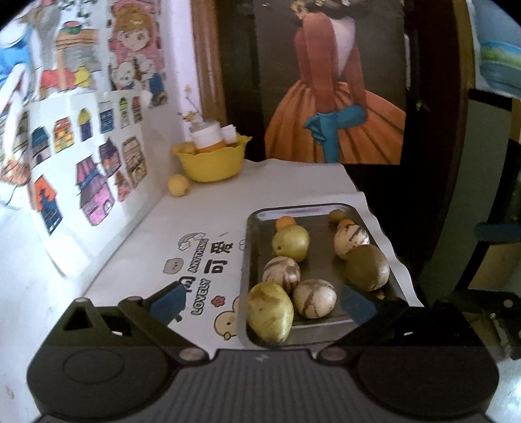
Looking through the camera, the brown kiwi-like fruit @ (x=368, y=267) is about 10.7 inches away.
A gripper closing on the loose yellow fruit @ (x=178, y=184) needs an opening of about 2.2 inches.
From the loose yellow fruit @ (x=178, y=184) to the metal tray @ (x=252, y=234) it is 10.5 inches.
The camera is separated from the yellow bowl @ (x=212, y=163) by 22.7 inches.
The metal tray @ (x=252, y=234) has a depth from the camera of 16.0 inches.
